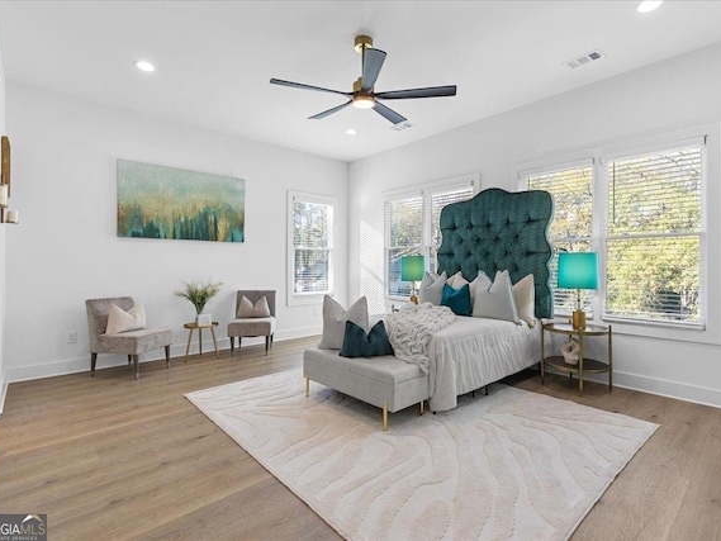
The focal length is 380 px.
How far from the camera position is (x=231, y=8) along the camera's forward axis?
2720 mm

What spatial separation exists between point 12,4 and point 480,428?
446cm

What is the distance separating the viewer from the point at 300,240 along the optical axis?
6270 mm

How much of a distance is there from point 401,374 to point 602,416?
165cm

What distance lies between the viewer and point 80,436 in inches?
106

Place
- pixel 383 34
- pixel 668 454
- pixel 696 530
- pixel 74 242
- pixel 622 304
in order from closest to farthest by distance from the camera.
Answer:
pixel 696 530 < pixel 668 454 < pixel 383 34 < pixel 622 304 < pixel 74 242

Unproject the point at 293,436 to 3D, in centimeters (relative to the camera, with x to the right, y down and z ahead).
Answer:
(-46, 114, 262)

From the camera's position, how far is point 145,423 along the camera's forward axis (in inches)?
113

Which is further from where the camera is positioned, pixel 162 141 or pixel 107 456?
pixel 162 141

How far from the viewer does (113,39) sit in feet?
10.3

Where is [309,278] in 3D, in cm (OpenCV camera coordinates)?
(-84, 13, 640)

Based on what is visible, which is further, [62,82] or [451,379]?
[62,82]

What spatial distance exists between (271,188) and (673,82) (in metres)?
4.89

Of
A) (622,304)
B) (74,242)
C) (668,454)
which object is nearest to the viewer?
(668,454)

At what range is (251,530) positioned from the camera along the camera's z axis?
5.66 ft

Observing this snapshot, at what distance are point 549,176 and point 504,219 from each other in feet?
2.17

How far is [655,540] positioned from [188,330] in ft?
16.2

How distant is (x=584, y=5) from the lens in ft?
8.56

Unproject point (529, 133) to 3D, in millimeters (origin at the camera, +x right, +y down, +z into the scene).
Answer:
(1936, -1567, 4272)

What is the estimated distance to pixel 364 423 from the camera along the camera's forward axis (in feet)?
9.16

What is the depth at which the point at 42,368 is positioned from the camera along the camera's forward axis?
4050 mm

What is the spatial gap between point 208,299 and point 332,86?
3.11 meters

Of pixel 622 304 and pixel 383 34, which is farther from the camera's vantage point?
pixel 622 304
